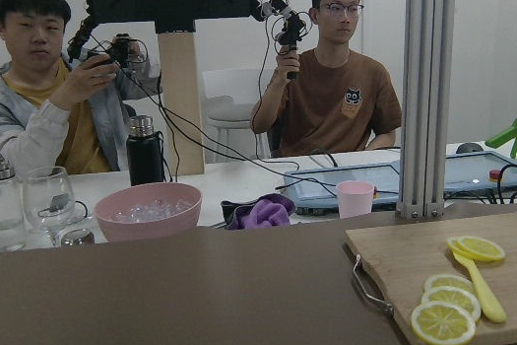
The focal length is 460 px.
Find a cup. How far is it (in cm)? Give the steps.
Location: (355, 194)
Opposite edges: (338, 199), (373, 199)
Size in pixels = 373 - 338 = 35 px
Physical size ≈ 6.9 cm
Depth = focal length · physical size / size in pixels = 460 · 6.9 / 35 = 90.7 cm
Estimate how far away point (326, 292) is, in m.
0.539
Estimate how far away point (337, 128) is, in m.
1.694
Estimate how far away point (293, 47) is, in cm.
132.4
